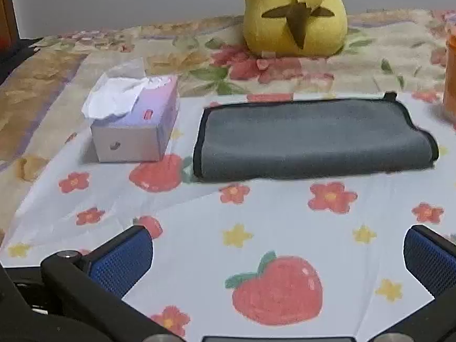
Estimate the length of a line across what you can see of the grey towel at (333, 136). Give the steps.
Actual size ≈ 29.6 cm
Edge pixels: (194, 146), (426, 131)
Size in the image = √((426 - 194)² + (146 - 131)²) = 232 px
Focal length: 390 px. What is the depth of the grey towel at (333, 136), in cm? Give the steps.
Distance from the camera = focal length × actual size / size in the image = 390 × 29.6 / 232 = 49.8 cm
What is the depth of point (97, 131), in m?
0.446
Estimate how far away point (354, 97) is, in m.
0.651
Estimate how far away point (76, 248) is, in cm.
33.6
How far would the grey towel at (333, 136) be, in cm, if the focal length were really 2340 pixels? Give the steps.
Distance from the camera = focal length × actual size / size in the image = 2340 × 29.6 / 232 = 298.6 cm
